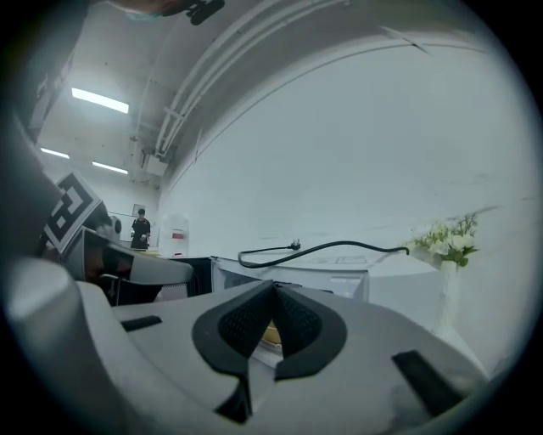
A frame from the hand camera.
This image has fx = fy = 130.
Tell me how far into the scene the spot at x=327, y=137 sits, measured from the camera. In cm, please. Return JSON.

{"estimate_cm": 53.9}

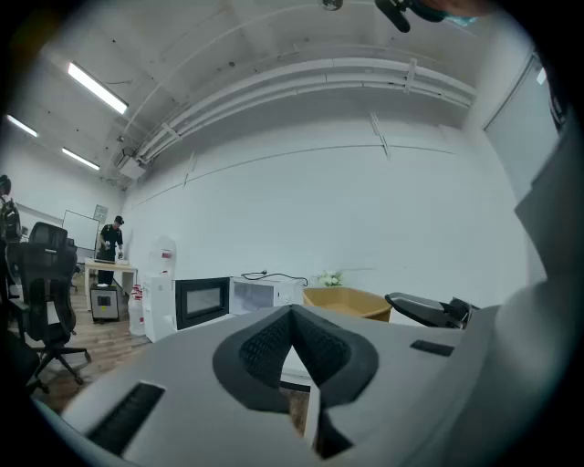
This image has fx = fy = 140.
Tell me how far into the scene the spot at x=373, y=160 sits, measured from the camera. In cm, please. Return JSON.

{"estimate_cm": 116.9}

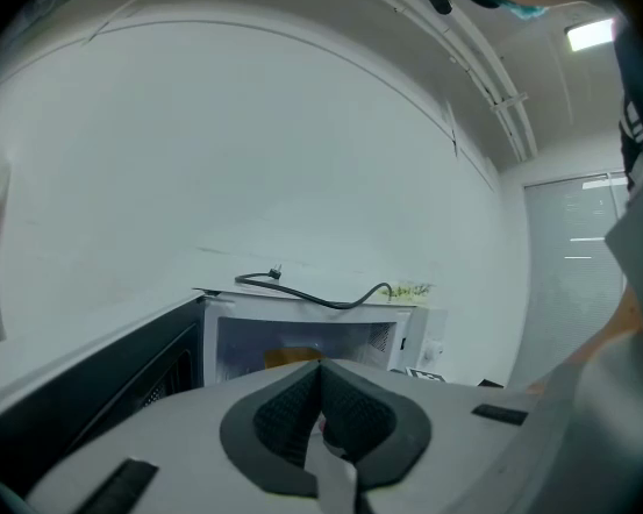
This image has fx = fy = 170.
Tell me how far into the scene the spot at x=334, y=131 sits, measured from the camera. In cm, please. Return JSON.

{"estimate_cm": 65.1}

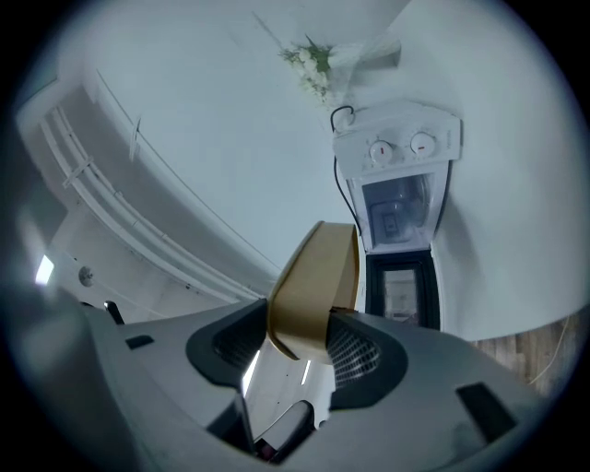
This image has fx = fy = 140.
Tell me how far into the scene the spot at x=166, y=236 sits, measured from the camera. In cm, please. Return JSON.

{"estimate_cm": 135.7}

